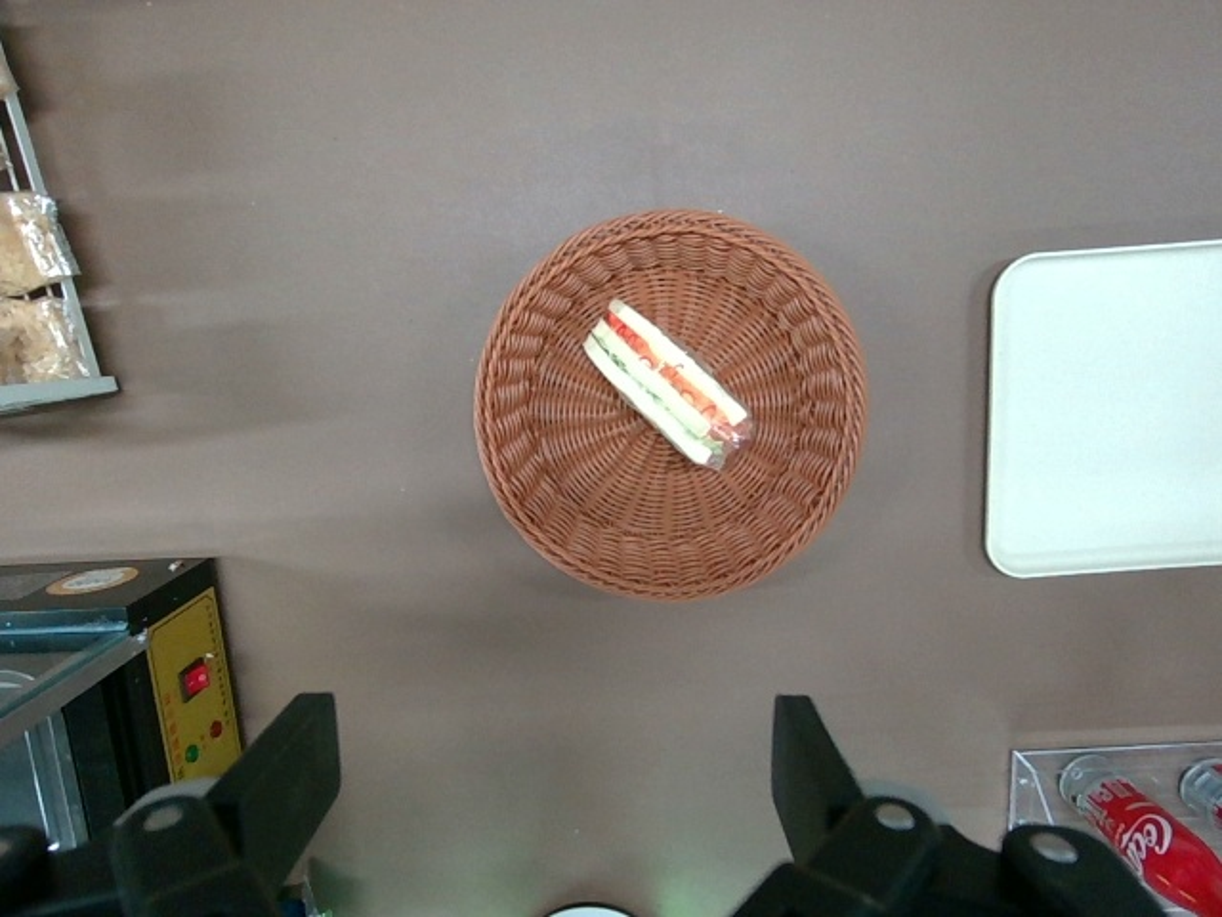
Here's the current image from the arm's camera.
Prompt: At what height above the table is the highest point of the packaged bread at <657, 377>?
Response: approximately 12.8 centimetres

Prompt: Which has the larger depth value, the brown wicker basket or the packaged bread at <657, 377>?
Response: the brown wicker basket

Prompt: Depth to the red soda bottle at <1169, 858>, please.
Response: approximately 57.3 centimetres

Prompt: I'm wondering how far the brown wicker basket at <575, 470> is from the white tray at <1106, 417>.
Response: approximately 43.7 centimetres

